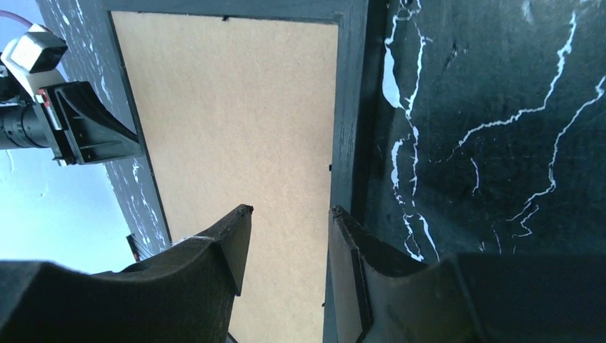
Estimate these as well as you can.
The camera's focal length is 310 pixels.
Query: What's the camera's distance to point (487, 76)?
Result: Somewhere near 116 mm.
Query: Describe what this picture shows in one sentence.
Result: A tan board in a dark frame lies on a black marble-patterned surface with white veins, with black gripper fingers at the bottom and another robotic device at the left.
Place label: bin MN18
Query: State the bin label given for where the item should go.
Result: MN18
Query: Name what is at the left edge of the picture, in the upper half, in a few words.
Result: Another robotic gripper
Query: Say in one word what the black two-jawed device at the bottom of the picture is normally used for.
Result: Gripping
Query: Identify whichever of the board located at (236, 107) and point (299, 58) lies farther from the camera.
Result: It's the board located at (236, 107).
Query: Looking at this photo, is point (356, 84) farther from the camera than point (486, 18)? True or false?
Result: true
Query: By how much does the camera's distance to point (346, 123) exceed its distance to point (538, 123)?
Result: The gap is 50 mm.
